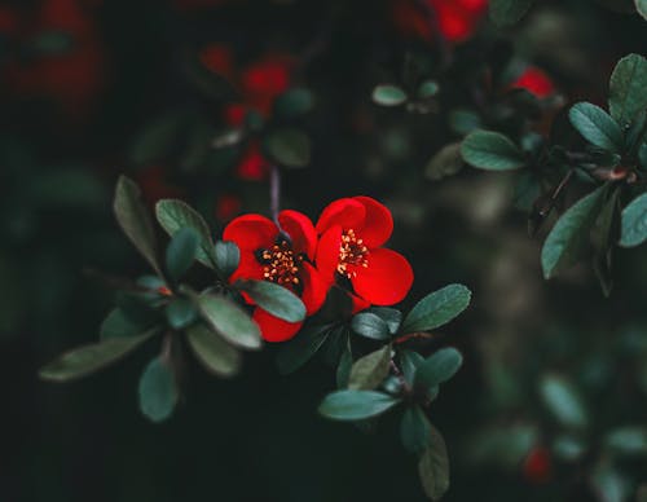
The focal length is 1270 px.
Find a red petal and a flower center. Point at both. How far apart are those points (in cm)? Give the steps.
Red petal: pixel (383, 277), depth: about 44.2 cm
Flower center: pixel (351, 254), depth: about 45.0 cm
Offset in the image plane: about 1.4 cm
Depth offset = 45.0 - 44.2 = 0.8 cm
Distance = sqrt(offset in the image plane^2 + depth offset^2) = sqrt(1.4^2 + 0.8^2) = 1.6 cm
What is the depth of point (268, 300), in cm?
40.6
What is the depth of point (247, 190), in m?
0.585
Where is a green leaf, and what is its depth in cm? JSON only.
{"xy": [91, 357], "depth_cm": 38.6}
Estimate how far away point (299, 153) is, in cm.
53.4
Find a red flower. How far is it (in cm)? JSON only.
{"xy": [278, 264], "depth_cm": 44.3}
